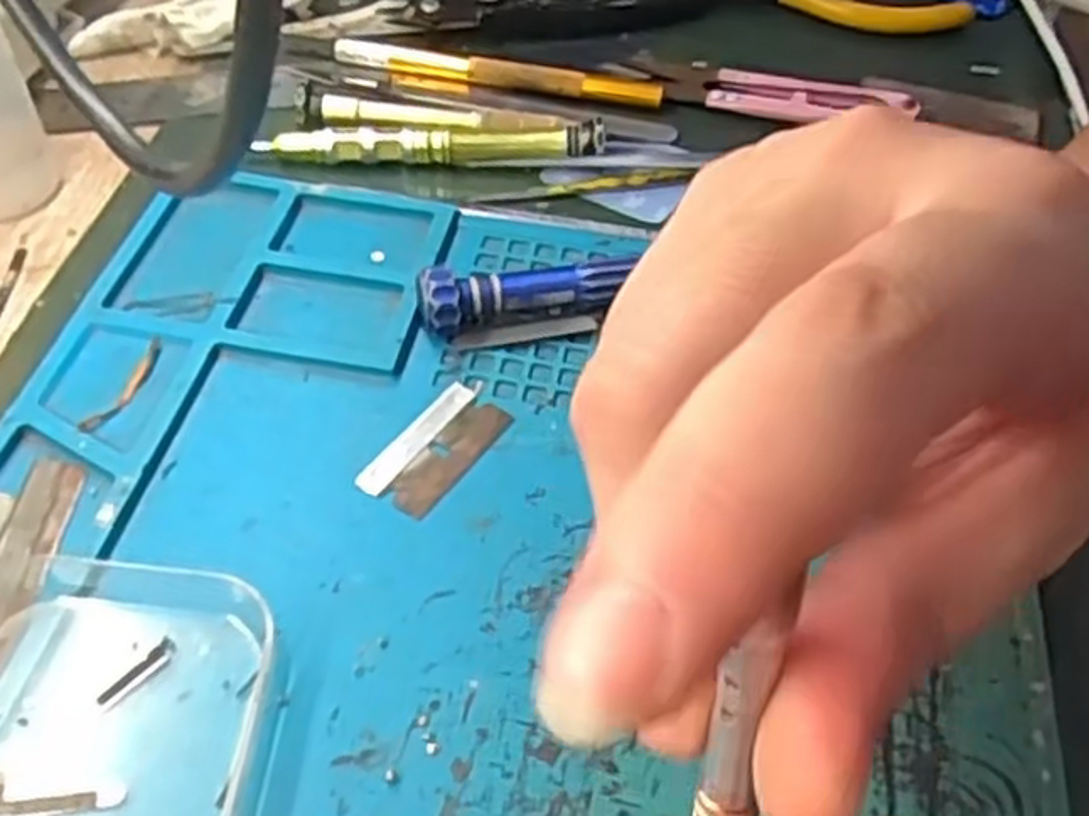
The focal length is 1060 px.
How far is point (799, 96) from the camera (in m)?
0.35
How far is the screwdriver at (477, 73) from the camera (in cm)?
36.2
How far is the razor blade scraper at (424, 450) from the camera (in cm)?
26.1
